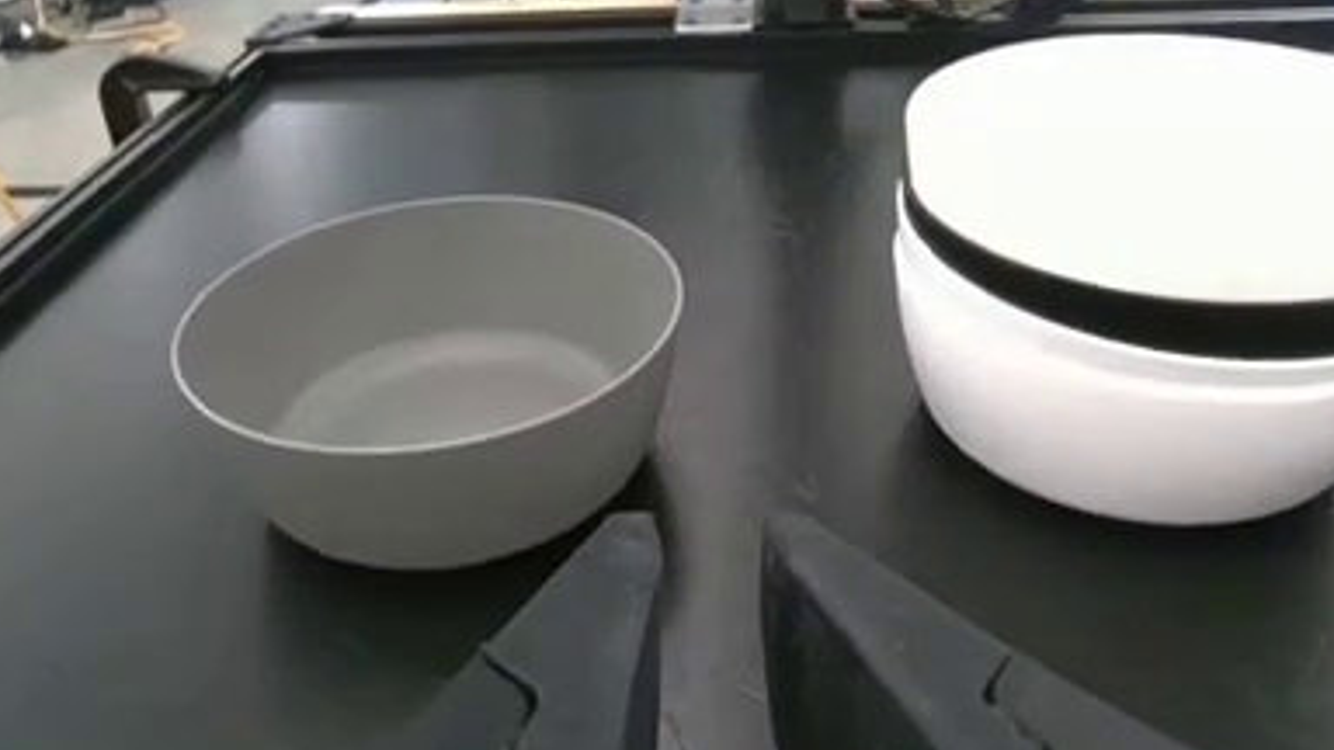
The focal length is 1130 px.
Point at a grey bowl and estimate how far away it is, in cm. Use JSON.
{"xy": [425, 383], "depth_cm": 43.1}
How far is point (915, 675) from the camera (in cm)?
7.1
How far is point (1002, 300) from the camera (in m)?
0.316
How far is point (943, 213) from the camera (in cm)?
32.3
